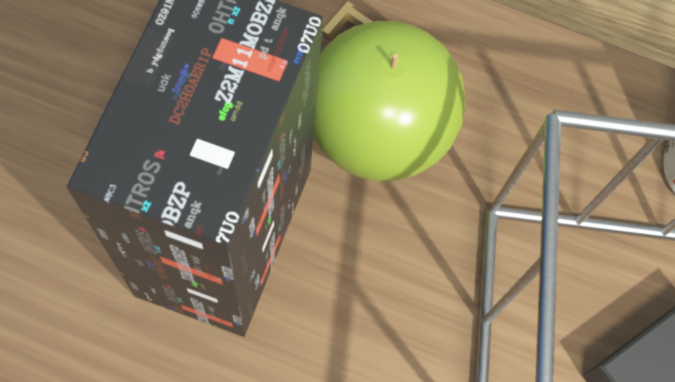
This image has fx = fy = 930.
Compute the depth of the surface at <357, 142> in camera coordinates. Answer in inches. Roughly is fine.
17
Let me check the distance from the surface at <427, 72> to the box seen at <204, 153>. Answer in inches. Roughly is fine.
6
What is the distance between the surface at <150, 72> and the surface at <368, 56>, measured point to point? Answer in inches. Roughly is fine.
5
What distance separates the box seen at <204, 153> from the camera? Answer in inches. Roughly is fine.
13
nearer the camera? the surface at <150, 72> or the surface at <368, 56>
surface at <150, 72>
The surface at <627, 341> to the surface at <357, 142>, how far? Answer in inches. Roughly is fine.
7
